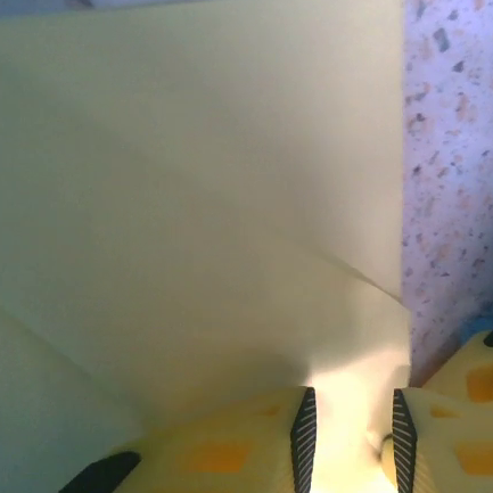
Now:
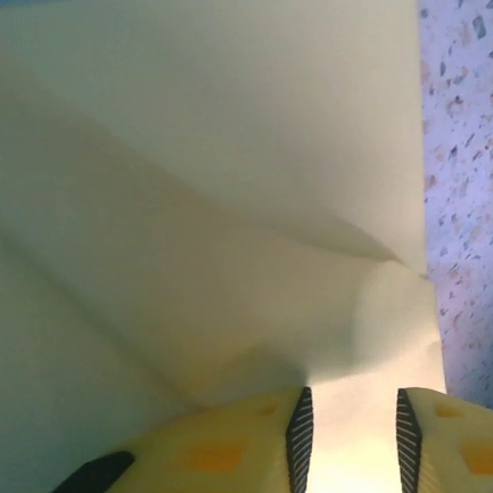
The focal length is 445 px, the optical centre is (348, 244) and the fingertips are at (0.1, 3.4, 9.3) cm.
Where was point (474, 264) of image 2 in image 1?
[442, 282]
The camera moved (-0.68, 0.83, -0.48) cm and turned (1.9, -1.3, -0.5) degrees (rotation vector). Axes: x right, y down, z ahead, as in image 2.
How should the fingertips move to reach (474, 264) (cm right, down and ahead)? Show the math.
Match in image 1: (442, 282)
Lens distortion: small
With the camera's turn undone = (442, 282) rotated by (-1.9, 1.3, 0.5) degrees = (453, 298)
Disparity in y = 298 - 264 = 34 px
Pixels from centre = 298 - 244 = 54 px
Depth = (focal length * move down - pixels from centre * move ahead) / disparity = (445 * 0.83 - 54 * (-0.48)) / 34 = (369.35 - (-25.92)) / 34 = 395.27 / 34 = 11.6 cm
Right of the camera = (x - centre x) * depth / focal length = (474 - 348) * 11.6 / 445 = 3.3 cm
Down from the camera = (y - centre y) * depth / focal length = (264 - 244) * 11.6 / 445 = 0.5 cm
Offset = (right, down, depth) - fingertips = (3.3, 0.5, 11.6) - (0.1, 3.4, 9.3) = (3.2, -2.9, 2.3) cm
If I closed now, would that point be between the fingertips? no
